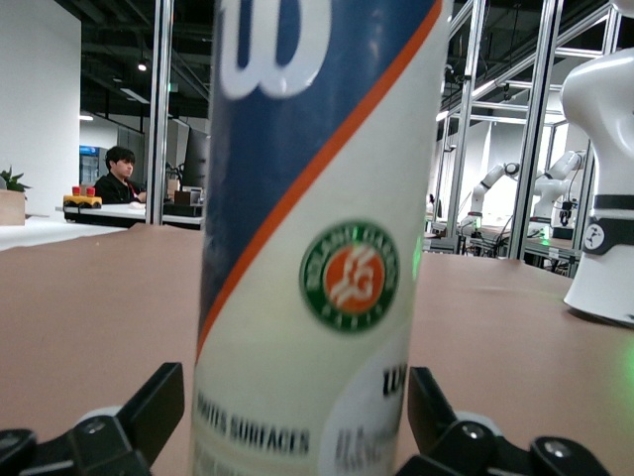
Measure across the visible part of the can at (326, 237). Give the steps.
Actual size ≈ 6.1 cm
Edge pixels: (205, 231), (421, 243)
Apparent size = √((421 - 205)² + (243 - 231)²) = 216 px
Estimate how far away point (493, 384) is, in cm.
32.0
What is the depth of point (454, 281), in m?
0.77
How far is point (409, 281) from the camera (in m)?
0.11
